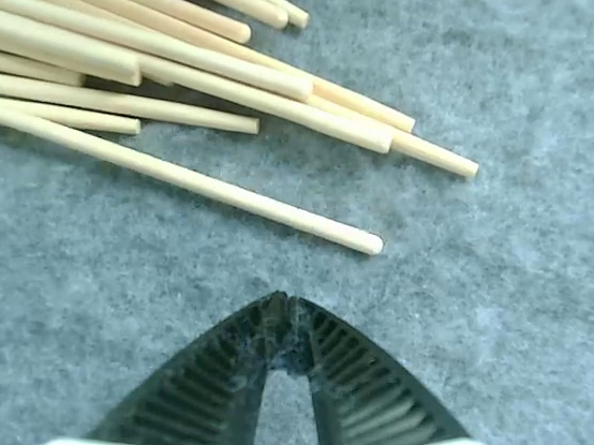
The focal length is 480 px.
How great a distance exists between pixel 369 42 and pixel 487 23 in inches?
1.45

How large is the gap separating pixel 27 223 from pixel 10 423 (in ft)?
0.184

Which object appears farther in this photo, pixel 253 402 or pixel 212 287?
pixel 212 287

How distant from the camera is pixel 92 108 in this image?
14.7 cm

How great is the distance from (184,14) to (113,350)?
3.95 inches

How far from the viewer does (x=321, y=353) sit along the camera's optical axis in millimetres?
103

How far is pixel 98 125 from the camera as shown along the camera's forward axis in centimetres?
14.6

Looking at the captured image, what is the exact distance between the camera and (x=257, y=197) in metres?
0.139

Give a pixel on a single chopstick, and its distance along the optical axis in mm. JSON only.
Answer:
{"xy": [210, 188], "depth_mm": 140}

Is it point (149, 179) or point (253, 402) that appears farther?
point (149, 179)

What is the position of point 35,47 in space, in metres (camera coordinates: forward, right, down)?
(0.141, -0.074, -0.050)

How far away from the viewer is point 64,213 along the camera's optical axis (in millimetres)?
147

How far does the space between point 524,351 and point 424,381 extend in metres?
0.029

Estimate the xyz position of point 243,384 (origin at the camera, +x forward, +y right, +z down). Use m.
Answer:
(0.096, -0.010, 0.032)

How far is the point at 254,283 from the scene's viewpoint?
140 millimetres

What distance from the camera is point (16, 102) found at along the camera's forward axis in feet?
0.485

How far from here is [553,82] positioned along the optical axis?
14.2cm
